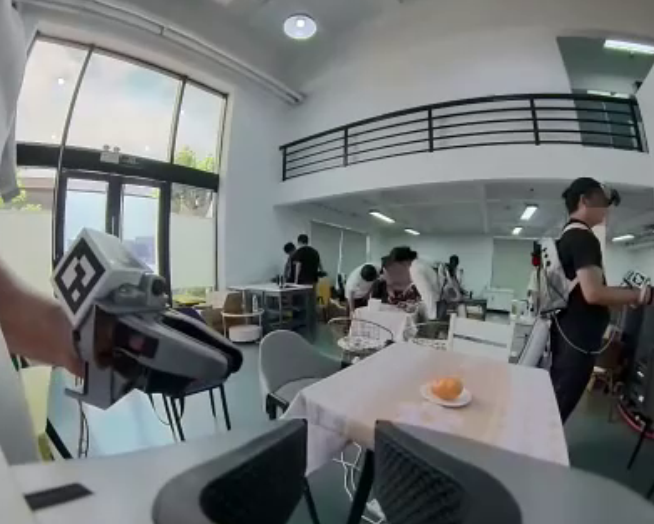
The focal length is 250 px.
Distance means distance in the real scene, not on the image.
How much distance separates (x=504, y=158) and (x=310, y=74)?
4379mm

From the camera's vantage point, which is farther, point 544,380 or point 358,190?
point 358,190

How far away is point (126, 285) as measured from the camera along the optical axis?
8.22 inches

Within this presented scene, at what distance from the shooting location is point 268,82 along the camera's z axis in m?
4.661

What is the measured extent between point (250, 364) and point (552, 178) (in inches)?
174.46

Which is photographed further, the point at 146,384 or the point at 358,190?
the point at 358,190

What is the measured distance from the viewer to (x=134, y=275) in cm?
22.0

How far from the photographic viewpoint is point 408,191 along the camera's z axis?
14.675ft

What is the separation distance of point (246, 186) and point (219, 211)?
716mm

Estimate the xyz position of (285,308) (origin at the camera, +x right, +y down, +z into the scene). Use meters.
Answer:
(-0.653, 0.715, 3.842)

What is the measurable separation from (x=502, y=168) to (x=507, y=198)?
53.62 inches

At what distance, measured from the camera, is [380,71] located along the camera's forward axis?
410.0 centimetres

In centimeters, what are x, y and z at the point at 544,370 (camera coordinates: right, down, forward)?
(87.4, 41.2, 74.8)

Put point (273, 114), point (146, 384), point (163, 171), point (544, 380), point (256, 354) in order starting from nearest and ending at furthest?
point (146, 384), point (544, 380), point (256, 354), point (163, 171), point (273, 114)

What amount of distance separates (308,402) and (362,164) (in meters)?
4.161

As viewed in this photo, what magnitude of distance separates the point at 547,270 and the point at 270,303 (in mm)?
3432

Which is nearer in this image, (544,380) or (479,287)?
(544,380)

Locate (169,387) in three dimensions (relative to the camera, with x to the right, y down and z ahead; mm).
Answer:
(-174, 130, 231)

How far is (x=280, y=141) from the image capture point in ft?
17.662

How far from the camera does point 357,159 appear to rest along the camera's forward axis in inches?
173.75

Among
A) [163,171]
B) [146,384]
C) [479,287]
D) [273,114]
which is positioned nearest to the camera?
[146,384]

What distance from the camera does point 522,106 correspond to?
9.222ft

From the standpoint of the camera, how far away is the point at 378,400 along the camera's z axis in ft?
2.073
